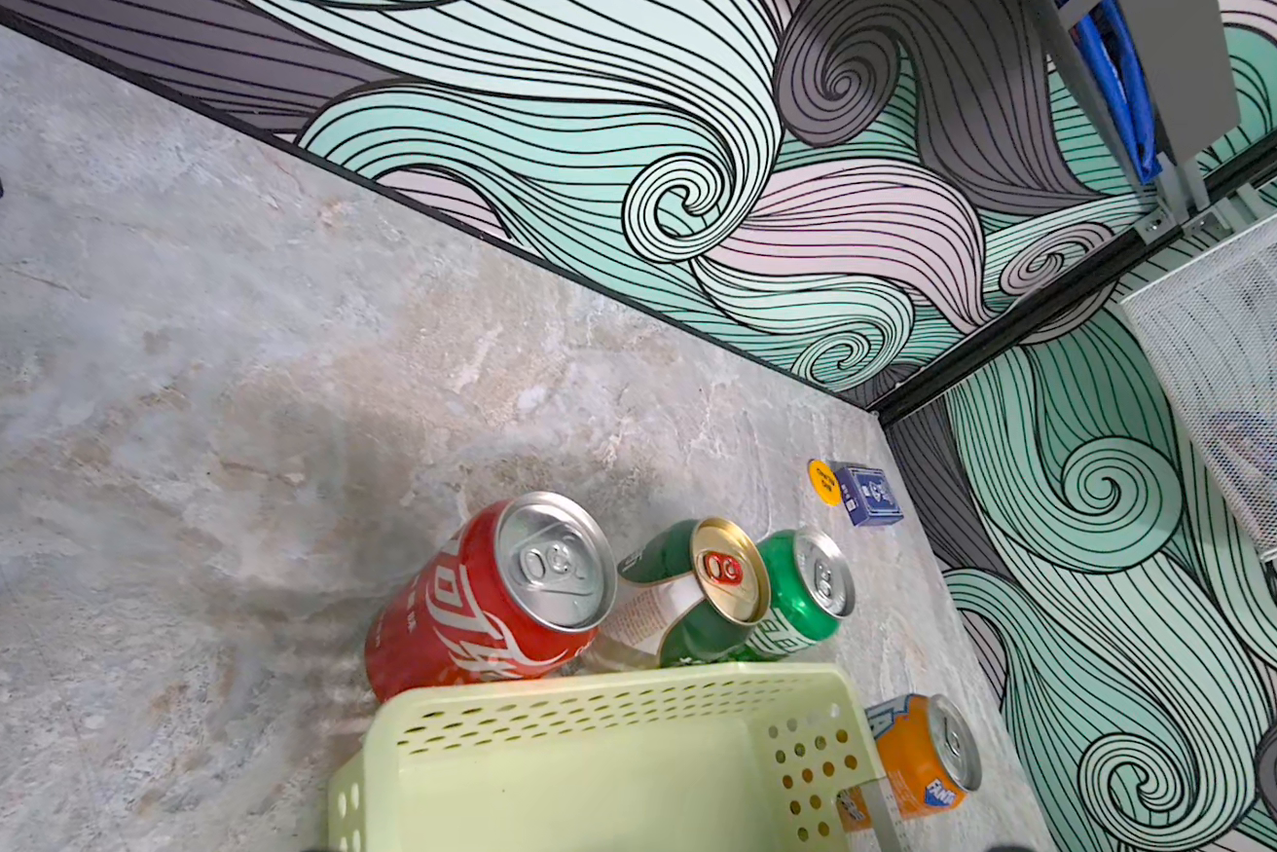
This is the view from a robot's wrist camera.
- the orange can at (925, 739) to the red can at (496, 613) straight line: 27 cm
- the green can at (815, 593) to the basket at (594, 845) straight line: 17 cm
- the red can at (496, 613) width estimate: 6 cm
- farther from lens, the red can at (496, 613) or the orange can at (925, 739): The orange can
- approx. length of the red can at (496, 613): 10 cm
- depth of the green can at (815, 593): 36 cm
- estimated depth of the basket at (594, 845): 33 cm
